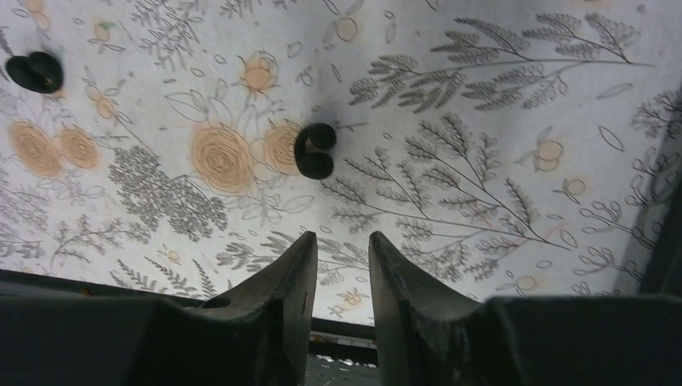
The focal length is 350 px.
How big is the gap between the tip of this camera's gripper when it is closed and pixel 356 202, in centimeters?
3.6

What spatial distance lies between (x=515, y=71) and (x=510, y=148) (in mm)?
31

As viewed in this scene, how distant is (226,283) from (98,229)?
0.106m

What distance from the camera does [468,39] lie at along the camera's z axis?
0.444 ft

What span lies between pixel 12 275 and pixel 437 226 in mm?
385

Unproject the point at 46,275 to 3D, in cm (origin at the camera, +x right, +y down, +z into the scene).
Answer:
(-25.8, 6.8, 29.8)

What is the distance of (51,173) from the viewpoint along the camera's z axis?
0.238 meters

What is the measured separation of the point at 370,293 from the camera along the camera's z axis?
206mm

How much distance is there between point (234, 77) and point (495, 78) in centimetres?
11.9

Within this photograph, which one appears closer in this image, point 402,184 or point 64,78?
point 402,184

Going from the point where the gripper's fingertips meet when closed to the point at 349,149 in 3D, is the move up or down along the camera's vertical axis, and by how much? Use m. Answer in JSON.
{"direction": "up", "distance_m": 0.041}

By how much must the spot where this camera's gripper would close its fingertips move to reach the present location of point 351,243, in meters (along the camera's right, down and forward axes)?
(0.005, 0.007, 0.044)

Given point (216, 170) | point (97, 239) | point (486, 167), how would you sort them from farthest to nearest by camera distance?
point (97, 239)
point (216, 170)
point (486, 167)

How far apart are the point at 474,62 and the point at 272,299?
0.119 meters

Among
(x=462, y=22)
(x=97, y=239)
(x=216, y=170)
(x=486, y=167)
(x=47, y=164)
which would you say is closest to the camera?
(x=462, y=22)

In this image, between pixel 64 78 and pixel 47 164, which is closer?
pixel 64 78

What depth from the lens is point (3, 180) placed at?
0.257m

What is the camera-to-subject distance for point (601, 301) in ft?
0.110

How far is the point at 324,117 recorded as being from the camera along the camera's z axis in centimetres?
16.6

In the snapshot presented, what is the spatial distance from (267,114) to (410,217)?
8.8cm

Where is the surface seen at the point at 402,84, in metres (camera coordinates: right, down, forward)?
(0.025, -0.049, 0.149)

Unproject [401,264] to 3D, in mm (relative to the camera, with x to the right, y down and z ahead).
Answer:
(17, 20, 104)

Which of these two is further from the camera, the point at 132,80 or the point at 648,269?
the point at 132,80

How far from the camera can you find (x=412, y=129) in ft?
0.513

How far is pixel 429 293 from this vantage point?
81 mm

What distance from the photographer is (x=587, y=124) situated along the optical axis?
5.36 inches

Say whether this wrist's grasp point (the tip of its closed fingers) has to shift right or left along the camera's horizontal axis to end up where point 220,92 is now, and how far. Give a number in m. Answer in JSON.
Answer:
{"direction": "left", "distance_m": 0.062}
